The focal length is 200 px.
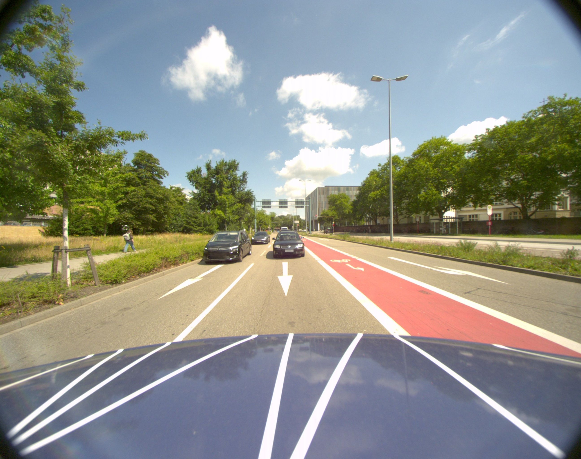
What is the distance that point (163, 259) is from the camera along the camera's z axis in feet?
27.7

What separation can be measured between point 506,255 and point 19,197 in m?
18.3

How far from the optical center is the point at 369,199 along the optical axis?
45.4 m

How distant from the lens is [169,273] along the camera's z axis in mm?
8055

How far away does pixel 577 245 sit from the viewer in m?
13.9

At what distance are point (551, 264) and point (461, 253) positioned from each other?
260cm

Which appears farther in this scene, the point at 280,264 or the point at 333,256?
the point at 333,256

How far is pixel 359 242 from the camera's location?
18.8 meters

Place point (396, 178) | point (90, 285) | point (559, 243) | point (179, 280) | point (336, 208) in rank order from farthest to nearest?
1. point (336, 208)
2. point (396, 178)
3. point (559, 243)
4. point (179, 280)
5. point (90, 285)

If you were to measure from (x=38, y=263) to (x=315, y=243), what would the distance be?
18743 mm

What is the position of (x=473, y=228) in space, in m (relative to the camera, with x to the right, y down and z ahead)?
(30.50, -0.55, 34.28)

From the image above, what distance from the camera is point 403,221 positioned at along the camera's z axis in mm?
57164

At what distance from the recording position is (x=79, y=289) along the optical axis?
5.75 meters

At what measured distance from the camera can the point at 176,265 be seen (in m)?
8.99

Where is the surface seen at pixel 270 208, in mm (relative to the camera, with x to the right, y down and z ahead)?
(-4076, -4640, 40043)

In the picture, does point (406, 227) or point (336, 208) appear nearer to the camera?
point (406, 227)

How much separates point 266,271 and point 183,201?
4212cm

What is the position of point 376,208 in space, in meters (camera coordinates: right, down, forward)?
(20.31, -5.65, 48.64)

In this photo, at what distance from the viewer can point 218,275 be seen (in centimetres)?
794

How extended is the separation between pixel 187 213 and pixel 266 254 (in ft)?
101

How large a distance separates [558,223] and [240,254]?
4040 centimetres

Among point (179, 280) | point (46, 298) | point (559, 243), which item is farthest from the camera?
point (559, 243)

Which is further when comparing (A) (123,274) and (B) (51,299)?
(A) (123,274)
